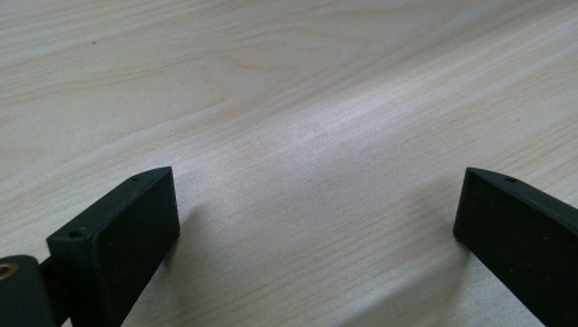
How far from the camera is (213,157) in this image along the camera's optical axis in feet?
0.498

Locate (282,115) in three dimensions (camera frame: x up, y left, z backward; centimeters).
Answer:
(2.7, 0.3, -16.2)

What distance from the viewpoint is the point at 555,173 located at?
14.6 centimetres

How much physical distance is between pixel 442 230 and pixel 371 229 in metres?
0.032

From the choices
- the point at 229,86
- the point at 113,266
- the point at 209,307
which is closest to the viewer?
the point at 113,266

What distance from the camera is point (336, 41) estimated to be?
0.187 m

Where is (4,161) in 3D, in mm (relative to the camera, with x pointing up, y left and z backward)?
(1, 146, -151)

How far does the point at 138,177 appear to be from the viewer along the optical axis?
8.8 centimetres

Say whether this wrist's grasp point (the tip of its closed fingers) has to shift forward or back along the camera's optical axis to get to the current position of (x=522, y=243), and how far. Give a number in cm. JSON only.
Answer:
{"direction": "back", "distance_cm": 3.6}

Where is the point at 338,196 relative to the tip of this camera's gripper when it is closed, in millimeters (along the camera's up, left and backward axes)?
(-8, -14, -29)

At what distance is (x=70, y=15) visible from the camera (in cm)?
20.1

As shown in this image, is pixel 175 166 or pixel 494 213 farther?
pixel 175 166

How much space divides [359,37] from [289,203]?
0.390 feet

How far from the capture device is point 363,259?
0.129 metres

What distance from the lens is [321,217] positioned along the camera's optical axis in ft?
0.452

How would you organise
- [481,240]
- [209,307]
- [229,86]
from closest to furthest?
[481,240], [209,307], [229,86]

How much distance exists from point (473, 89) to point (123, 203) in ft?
0.602

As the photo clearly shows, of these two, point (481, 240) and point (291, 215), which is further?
point (291, 215)

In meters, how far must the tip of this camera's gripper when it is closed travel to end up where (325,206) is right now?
0.030

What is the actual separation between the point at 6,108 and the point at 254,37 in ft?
0.485

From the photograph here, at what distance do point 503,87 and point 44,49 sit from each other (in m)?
0.282

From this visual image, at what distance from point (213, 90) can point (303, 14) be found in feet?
0.275

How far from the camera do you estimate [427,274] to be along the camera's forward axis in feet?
0.414

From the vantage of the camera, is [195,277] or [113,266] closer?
[113,266]

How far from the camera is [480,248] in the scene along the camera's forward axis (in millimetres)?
94

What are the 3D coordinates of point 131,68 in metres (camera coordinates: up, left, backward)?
(0.058, 0.096, -0.179)

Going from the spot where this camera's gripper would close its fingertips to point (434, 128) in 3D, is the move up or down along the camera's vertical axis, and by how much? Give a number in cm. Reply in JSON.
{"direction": "up", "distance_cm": 2.6}
